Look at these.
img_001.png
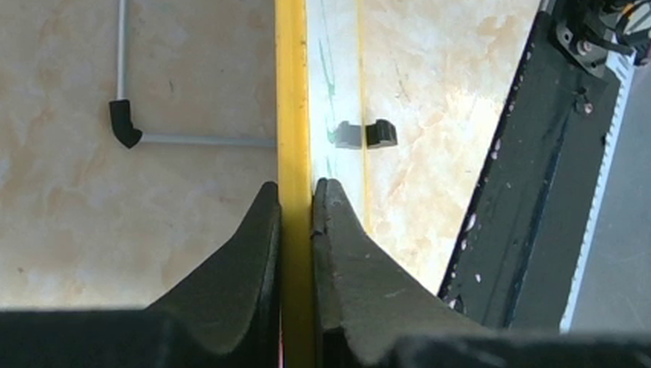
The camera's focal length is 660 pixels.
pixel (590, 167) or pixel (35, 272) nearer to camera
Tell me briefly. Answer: Pixel (35, 272) is the nearer one.
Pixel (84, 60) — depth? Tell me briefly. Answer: Depth: 33.5 cm.
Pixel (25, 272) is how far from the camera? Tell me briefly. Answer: Around 31.3 cm.
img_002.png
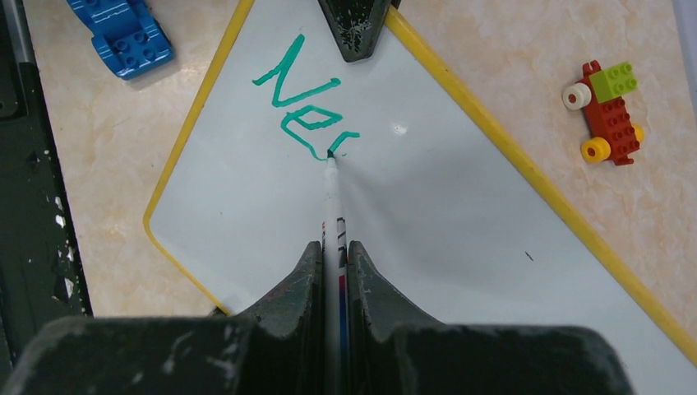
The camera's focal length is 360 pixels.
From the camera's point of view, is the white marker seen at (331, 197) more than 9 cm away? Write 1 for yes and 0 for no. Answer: 1
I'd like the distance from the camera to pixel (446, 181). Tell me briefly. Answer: Depth: 16.1 cm.
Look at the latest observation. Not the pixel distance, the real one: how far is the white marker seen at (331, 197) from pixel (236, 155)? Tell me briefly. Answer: Just about 8.6 cm.
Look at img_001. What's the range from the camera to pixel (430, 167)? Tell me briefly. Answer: Looks like 47.3 cm.
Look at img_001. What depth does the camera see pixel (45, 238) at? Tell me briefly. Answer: 31.9 cm, roughly.
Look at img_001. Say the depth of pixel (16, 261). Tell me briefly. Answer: 31.1 cm, roughly.
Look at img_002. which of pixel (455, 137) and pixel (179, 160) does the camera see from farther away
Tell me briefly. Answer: Pixel (179, 160) is the more distant one.
